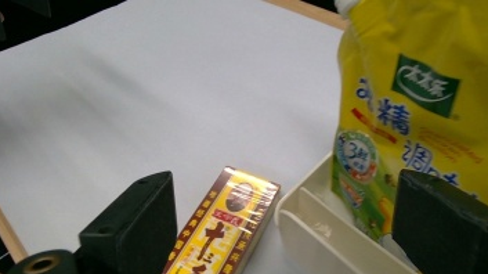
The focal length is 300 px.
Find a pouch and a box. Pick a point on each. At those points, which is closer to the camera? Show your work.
Pouch: at (436, 104), depth ~ 13.2 cm
Box: at (223, 234), depth ~ 25.5 cm
Compare the depths: 13.2 < 25.5
Closer: pouch
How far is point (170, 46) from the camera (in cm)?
48.2
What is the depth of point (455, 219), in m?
0.07
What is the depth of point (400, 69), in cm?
13.9
